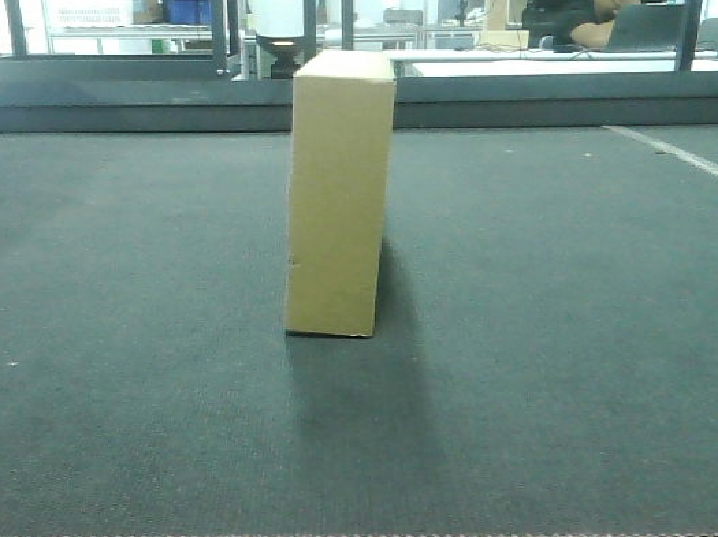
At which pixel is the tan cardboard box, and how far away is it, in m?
(342, 101), 0.354 m
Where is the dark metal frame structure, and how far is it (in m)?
(214, 67), 1.827 m
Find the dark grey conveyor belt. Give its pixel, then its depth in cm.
(82, 283), 52.5 cm
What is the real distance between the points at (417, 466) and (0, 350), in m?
0.274
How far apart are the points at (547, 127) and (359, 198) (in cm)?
80.5
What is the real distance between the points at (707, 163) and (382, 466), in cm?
75.6
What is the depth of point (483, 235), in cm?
60.7
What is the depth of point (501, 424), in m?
0.329
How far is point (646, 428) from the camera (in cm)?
32.4
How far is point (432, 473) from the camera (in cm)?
29.4
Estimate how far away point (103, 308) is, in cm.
47.6
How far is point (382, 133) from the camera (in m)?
0.358
